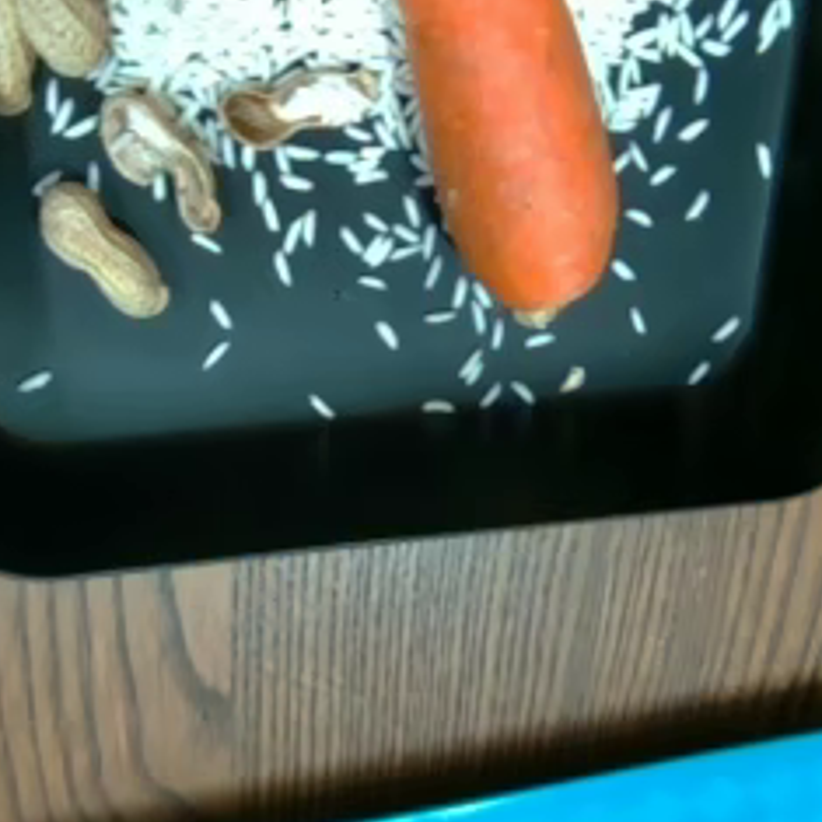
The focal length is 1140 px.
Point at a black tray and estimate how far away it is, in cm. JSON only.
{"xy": [155, 466], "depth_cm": 22.8}
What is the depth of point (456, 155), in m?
0.20
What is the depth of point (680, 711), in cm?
29.3
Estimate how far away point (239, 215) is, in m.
0.21
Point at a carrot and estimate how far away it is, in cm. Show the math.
Position in the image: (505, 89)
Edge pixels: (430, 138), (594, 105)
Apparent span = sqrt((594 - 430)**2 + (138 - 105)**2) = 167 px
True span ~ 2.8 cm
Distance from the camera = focal length * true span / apparent span = 1140 * 2.8 / 167 = 19.1 cm
